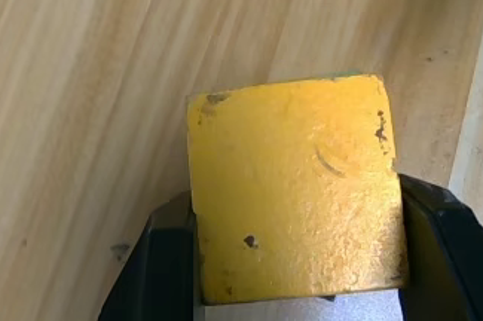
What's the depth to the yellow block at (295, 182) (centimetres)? 11.2 cm
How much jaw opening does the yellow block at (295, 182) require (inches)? 1.5 in
